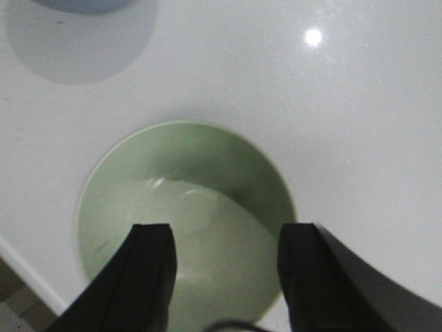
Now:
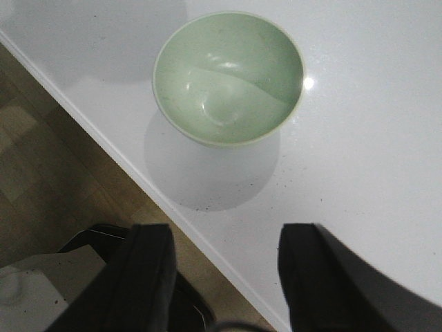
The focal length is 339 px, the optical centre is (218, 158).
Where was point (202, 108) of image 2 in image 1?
hidden
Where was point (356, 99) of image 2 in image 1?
[369, 200]
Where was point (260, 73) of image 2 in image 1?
[233, 183]
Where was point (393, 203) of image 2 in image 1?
out of view
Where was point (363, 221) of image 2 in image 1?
out of view
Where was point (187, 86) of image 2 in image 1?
[132, 212]
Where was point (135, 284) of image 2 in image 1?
on the gripper
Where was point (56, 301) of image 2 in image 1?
out of view
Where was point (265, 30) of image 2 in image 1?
[233, 140]
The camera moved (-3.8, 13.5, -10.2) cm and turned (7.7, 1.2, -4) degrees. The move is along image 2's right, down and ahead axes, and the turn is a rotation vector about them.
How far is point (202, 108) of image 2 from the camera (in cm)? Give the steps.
Match in image 1: hidden, so can't triangulate
Depth by eye ≈ 33.9 cm
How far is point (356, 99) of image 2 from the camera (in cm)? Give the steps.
Match in image 1: (369, 200)
Lens distortion: small
Corrected for the turn = (369, 200) rotated by (-7.7, -1.2, 4) degrees = (360, 257)
Shift in y = 257 - 99 = 158 px
Pixels from centre = 257 - 158 = 99 px
Depth = (focal length * move down - pixels from centre * move ahead) / shift = (339 * 13.5 - 99 * (-10.2)) / 158 = (4576.5 - (-1009.8)) / 158 = 5586.3 / 158 = 35.4 cm
